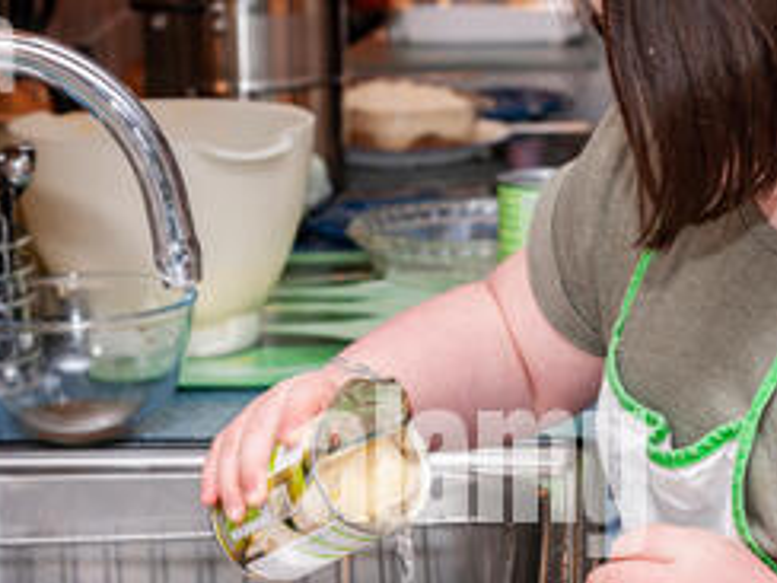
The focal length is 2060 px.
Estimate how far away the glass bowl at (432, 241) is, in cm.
193.6
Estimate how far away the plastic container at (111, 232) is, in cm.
165.0
